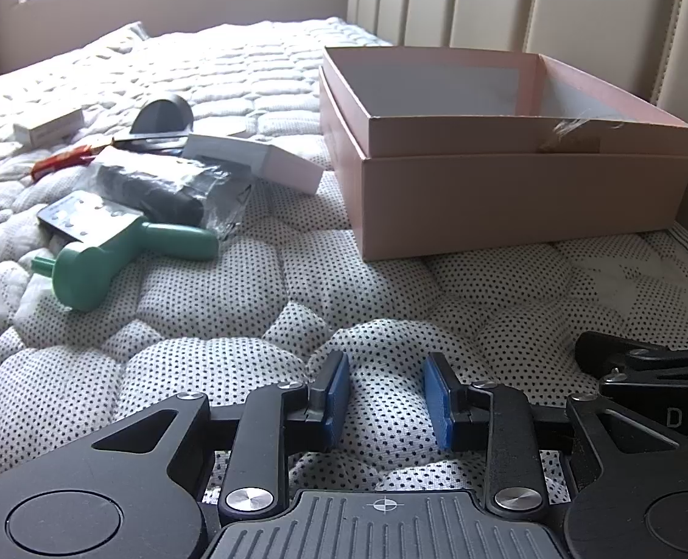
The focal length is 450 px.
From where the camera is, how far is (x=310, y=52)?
27.02 inches

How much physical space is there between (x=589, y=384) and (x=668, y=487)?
0.106m

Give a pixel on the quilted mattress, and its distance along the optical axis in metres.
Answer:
[235,361], 0.160 metres

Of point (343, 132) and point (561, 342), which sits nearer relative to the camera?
point (561, 342)

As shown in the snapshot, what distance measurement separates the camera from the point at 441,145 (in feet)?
0.593

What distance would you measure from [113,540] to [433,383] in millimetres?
95

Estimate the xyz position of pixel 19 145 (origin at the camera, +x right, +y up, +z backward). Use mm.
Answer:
(-363, 139, -391)

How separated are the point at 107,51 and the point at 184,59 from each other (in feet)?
1.035

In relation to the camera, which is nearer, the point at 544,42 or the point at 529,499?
the point at 529,499

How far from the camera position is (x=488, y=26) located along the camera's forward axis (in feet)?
1.467

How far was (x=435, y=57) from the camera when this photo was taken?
333 mm

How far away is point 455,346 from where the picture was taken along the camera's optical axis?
0.168 m

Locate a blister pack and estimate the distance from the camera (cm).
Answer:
(83, 218), 23.6 cm

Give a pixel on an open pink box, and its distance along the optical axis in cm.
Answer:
(503, 183), 19.5 cm

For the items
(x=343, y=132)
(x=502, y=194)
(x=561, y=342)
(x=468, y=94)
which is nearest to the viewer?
(x=561, y=342)

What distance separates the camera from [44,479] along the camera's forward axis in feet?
0.194

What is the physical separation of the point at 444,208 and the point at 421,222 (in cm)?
1.2

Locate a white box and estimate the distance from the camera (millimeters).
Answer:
[259,160], 226 millimeters

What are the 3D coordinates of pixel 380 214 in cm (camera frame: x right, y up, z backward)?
(1.6, 2.8, -19.6)

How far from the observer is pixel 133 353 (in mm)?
167

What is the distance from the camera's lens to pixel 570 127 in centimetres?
17.9

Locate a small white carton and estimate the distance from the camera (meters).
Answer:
[47,127], 0.378 meters
